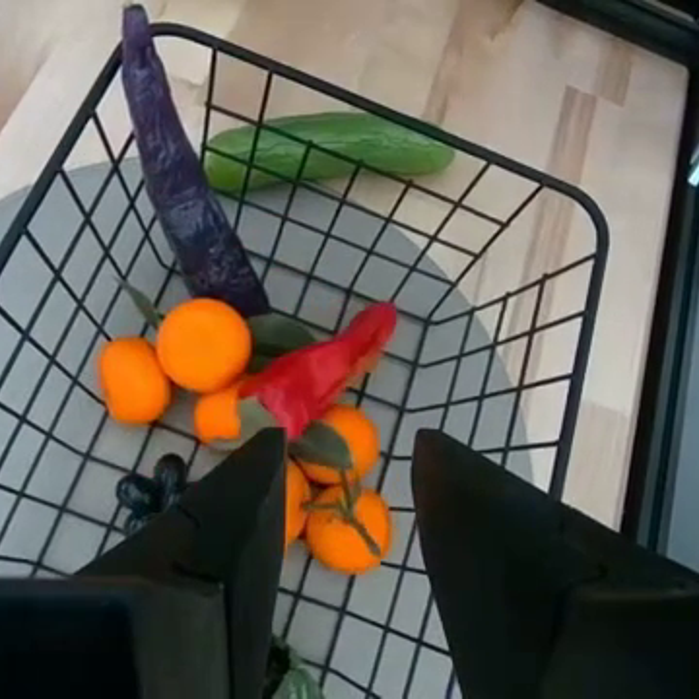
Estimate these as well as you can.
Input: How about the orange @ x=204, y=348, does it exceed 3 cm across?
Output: yes
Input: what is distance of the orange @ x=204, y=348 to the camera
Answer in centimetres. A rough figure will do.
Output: It's about 30 cm away.
